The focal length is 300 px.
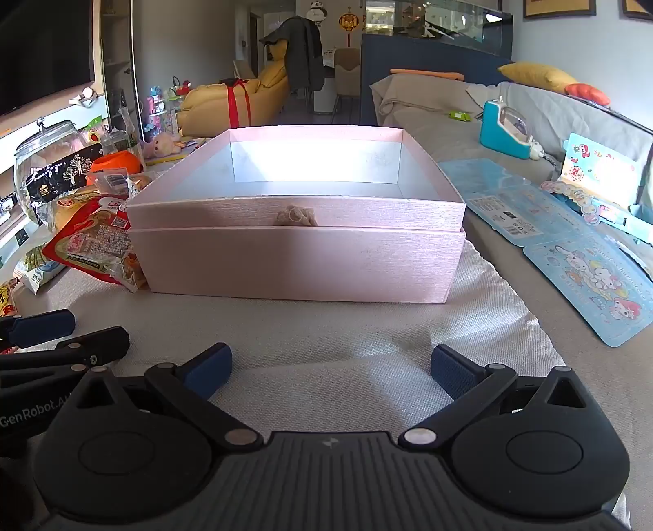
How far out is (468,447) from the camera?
0.05m

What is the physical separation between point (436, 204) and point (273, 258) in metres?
0.09

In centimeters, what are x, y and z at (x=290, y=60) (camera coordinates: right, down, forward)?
(-24.3, -127.1, 146.6)

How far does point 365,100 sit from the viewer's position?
1653mm

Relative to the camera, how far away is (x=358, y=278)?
16.6 centimetres

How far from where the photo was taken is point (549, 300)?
0.31m

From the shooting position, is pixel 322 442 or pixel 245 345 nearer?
pixel 322 442

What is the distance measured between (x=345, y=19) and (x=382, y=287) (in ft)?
18.63

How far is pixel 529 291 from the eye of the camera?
12.90 inches

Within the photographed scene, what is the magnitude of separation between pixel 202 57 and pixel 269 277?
460.4 centimetres

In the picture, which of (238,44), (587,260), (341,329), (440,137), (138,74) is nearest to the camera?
(341,329)

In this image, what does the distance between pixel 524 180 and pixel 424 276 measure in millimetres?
623

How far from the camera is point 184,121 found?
149.8 cm

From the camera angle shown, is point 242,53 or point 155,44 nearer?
point 155,44

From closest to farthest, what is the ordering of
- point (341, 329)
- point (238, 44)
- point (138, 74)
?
1. point (341, 329)
2. point (138, 74)
3. point (238, 44)

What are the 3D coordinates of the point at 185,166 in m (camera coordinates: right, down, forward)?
(-0.116, -0.087, 0.212)

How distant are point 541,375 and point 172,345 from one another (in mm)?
210

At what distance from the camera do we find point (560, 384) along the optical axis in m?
0.07

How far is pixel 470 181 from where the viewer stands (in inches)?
23.60

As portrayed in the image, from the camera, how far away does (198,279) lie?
17.3 cm

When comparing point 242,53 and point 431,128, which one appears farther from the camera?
point 242,53

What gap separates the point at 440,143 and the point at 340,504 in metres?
0.99

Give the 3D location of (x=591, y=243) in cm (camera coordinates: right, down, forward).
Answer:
(44.6, -5.5, 37.9)
